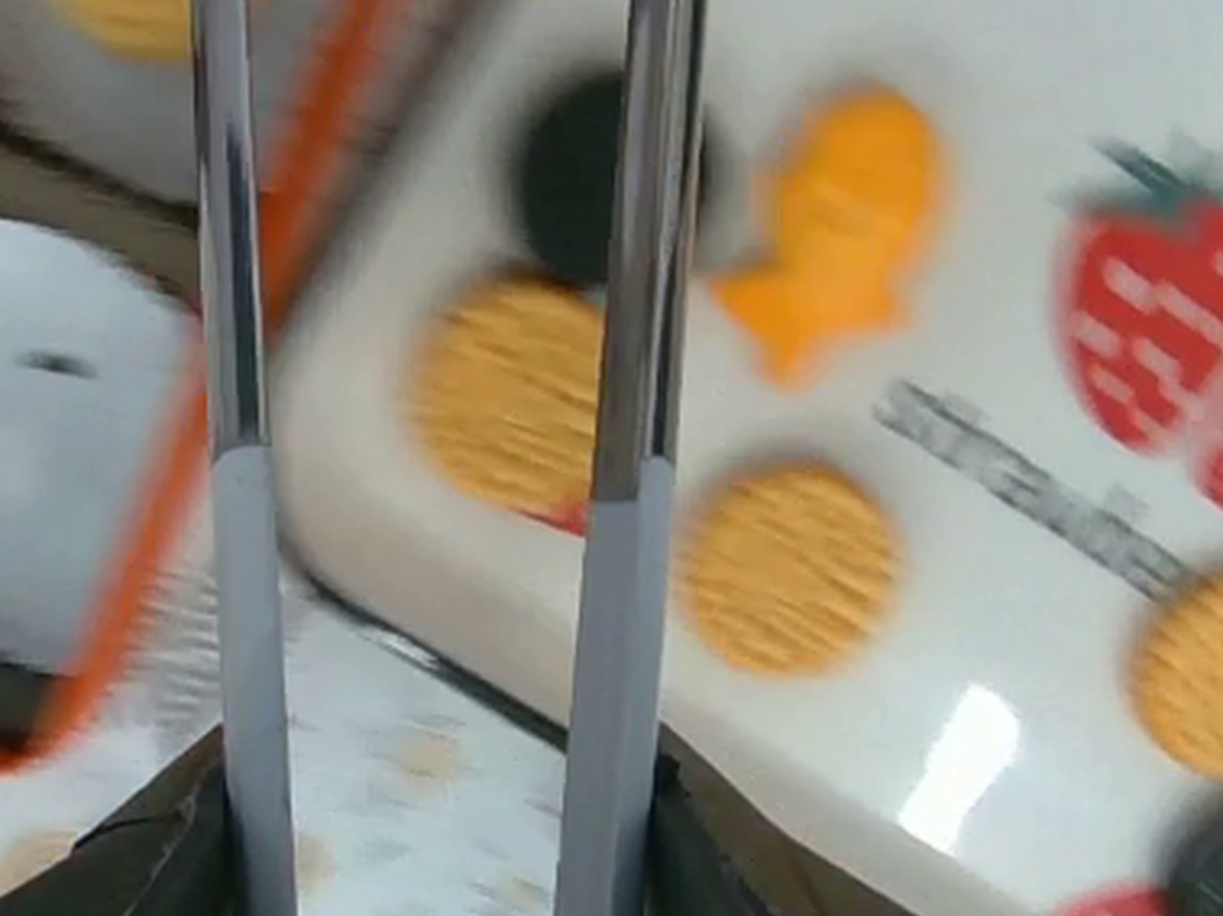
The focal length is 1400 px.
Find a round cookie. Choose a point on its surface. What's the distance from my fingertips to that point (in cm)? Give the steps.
Where the fingertips would meet: at (445, 739), depth ≈ 14.9 cm
Round cookie: at (787, 558), depth ≈ 30.5 cm
Forward = object depth - fingertip depth = 30.5 - 14.9 = 15.6 cm
Right of the fingertips ≈ 7.4 cm
Down from the fingertips ≈ -2.0 cm
Distance = √(forward² + right² + down²) = √(15.6² + 7.4² + (-2.0)²) = 17.4 cm
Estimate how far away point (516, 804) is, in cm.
33.4
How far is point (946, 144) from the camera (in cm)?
29.7
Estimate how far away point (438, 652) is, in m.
0.33
